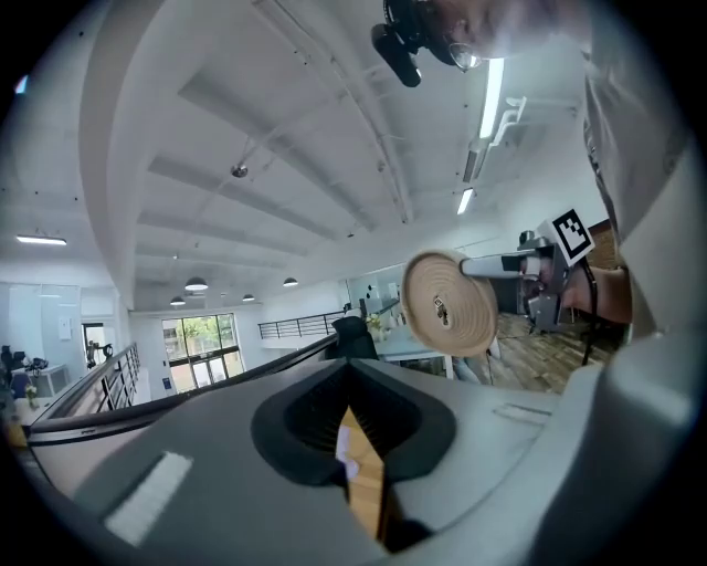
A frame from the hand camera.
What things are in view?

A round tan disc, black gripper fingers, a black-and-white square marker, a person, railings, windows, a table and ceiling lights.

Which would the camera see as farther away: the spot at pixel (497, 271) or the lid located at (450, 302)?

lid located at (450, 302)

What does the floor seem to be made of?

Wooden planks

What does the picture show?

A fisheye view from a gripper in a bright white room, where a person with headgear uses another gripper to hold up a round tan disc.

